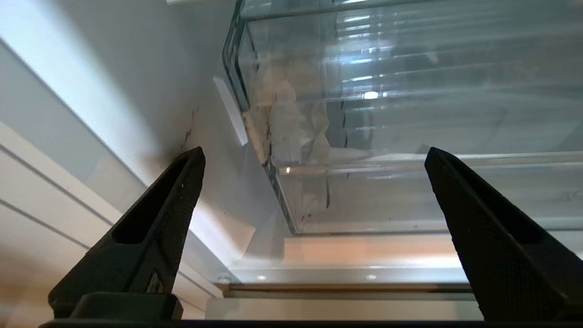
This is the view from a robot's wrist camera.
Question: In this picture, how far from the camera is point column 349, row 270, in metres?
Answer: Somewhere near 0.211m.

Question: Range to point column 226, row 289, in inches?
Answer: Depth: 9.3in.

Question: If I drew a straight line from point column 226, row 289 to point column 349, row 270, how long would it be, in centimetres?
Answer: Estimated: 10.2cm.

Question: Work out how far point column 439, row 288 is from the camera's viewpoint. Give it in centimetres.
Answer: I'd estimate 22.7cm.

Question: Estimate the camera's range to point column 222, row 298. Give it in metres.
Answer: 0.234m.

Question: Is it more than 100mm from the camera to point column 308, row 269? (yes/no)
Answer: Yes

